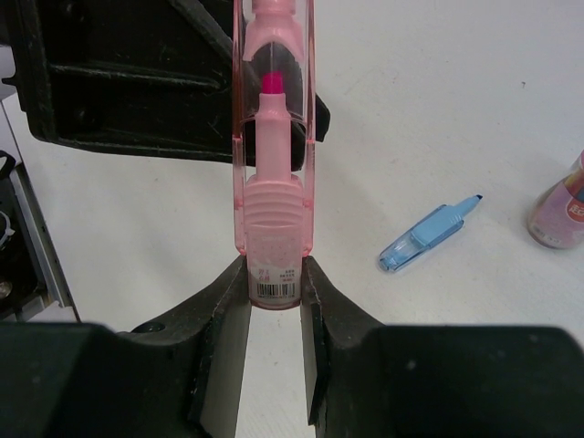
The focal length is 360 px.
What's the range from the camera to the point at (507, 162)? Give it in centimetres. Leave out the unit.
35.2

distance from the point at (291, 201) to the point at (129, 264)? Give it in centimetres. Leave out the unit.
30.7

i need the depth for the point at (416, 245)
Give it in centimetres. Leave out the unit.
31.6

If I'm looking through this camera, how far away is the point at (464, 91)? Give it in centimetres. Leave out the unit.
40.5

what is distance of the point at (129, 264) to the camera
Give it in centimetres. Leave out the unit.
37.1

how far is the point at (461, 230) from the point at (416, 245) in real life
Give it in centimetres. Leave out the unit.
4.8

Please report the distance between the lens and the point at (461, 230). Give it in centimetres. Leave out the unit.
32.7

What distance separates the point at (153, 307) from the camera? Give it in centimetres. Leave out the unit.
34.2

